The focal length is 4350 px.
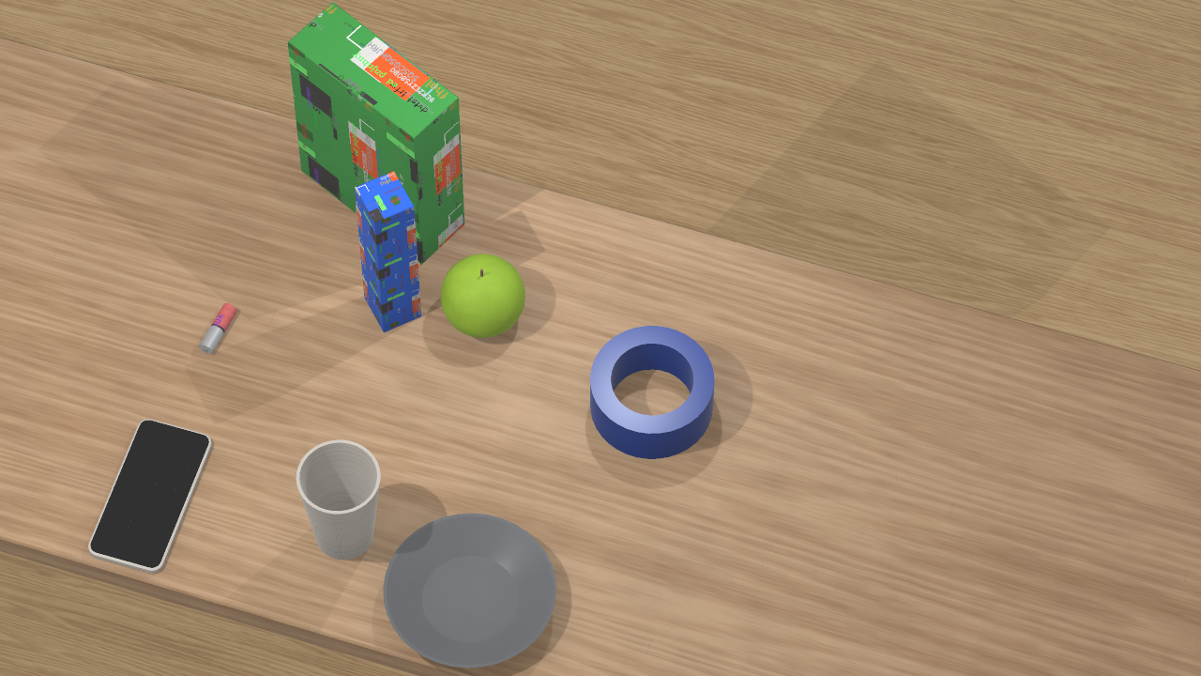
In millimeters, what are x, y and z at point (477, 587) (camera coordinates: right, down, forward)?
(-111, 225, 3924)

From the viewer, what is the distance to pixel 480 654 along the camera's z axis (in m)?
3.879

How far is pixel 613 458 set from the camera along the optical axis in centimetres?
399.6

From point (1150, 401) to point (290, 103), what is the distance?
157.4 centimetres

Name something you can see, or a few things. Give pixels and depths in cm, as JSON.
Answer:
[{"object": "box", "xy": [376, 123], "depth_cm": 394.8}]

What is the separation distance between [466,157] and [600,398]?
1.309 metres

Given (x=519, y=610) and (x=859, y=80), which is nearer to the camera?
(x=519, y=610)

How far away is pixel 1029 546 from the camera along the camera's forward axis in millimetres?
3951

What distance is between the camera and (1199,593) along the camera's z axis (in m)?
3.927

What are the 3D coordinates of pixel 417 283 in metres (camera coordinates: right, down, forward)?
(-0.170, -0.051, 4.017)

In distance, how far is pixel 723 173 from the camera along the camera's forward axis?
17.165 feet

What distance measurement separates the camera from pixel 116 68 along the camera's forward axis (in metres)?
5.308

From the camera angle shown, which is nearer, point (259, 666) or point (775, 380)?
point (775, 380)

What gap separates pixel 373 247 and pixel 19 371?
367 mm

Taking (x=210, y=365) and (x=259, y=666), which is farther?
(x=259, y=666)

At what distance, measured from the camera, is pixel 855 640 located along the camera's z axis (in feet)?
12.803

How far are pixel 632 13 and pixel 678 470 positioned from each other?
145.6 centimetres

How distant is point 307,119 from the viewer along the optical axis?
159.73 inches
